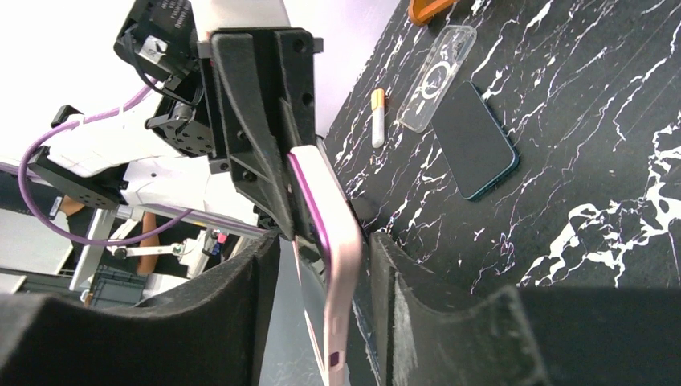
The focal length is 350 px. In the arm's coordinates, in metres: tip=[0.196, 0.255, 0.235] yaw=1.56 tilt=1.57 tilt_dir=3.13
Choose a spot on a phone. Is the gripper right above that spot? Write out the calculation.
Phone: pixel (479, 152)
Going straight down, the gripper lands at: (590, 327)
Offset right in the picture: about -0.023 m
Offset up in the picture: about 0.192 m
Picture right, in the arm's axes = (cos(yaw), sin(yaw)) = (cos(1.56), sin(1.56)) = (0.011, 1.000)
Picture up, in the arm's axes = (-sin(yaw), cos(yaw)) = (-1.000, 0.011)
Move = offset right * picture right + offset up * picture up = -0.023 * (0.011, 1.000) + 0.192 * (-1.000, 0.011) = (-0.192, -0.021) m
Goal = tip + move = (0.196, 0.255) + (-0.192, -0.021) = (0.004, 0.234) m
Distance to move = sqrt((-0.192)^2 + (-0.021)^2) = 0.193 m
Lined up (within 0.02 m)? 0.193 >= 0.02, so no
